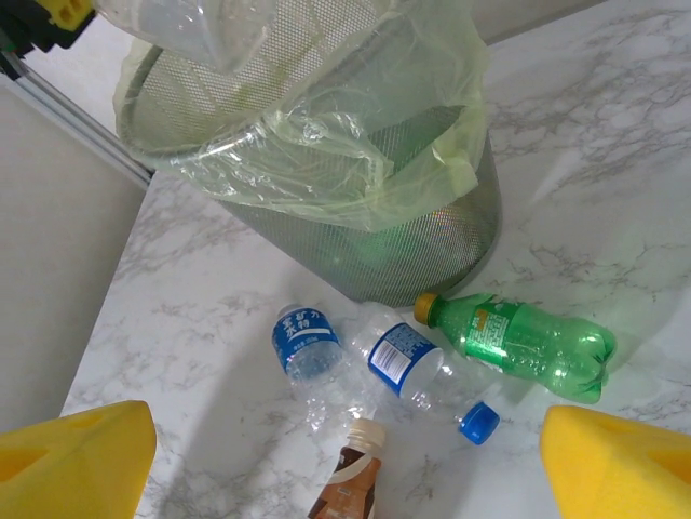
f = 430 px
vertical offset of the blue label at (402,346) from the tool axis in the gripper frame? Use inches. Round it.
down 6 in
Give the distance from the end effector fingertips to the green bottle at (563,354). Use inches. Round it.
11 in
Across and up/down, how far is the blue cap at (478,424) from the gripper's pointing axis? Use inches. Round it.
right 4 in, down 7 in
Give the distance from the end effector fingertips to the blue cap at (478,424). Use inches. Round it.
11 in
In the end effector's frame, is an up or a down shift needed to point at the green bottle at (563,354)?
down
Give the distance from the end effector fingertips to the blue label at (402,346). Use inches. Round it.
11 in
